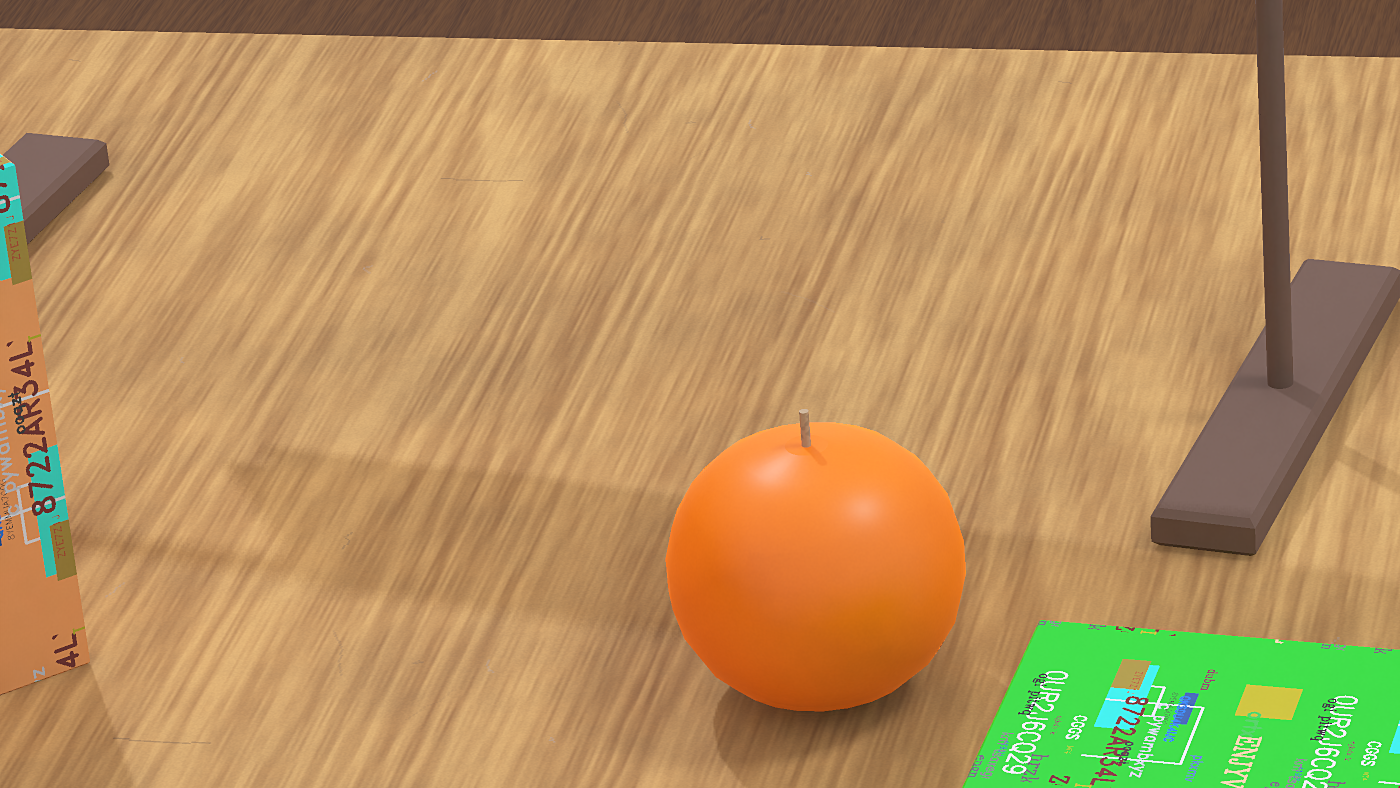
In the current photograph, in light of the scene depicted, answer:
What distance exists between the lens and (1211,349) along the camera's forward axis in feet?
5.26

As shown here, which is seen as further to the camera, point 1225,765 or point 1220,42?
point 1220,42

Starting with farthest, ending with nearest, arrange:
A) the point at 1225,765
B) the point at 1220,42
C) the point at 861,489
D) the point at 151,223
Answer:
the point at 1220,42 > the point at 151,223 > the point at 861,489 > the point at 1225,765

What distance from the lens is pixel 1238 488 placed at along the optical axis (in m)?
1.50

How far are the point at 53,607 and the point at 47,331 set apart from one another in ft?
0.70

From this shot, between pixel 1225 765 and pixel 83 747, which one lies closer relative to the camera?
pixel 1225 765

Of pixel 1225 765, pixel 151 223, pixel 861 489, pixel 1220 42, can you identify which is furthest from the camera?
pixel 1220 42

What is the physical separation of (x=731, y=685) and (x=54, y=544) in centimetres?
19.2

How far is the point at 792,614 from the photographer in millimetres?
1396

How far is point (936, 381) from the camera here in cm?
159.8

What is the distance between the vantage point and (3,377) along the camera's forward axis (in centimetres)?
144.1

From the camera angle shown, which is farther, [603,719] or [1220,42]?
[1220,42]

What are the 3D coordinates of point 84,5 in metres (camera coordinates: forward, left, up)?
(4.079, 0.464, 0.293)

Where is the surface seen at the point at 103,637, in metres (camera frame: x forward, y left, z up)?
(1.502, 0.166, -0.068)

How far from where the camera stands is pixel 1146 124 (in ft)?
5.72

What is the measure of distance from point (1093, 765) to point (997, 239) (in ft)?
1.30

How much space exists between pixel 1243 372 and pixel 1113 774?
11.19 inches

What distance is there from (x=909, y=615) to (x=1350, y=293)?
25.6 centimetres

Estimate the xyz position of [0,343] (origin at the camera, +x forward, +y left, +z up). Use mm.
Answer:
(1436, 186, 13)

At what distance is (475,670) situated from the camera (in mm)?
1471

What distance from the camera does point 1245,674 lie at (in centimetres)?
133.8

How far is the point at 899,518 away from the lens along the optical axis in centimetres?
140.3

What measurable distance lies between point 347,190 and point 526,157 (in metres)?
0.06
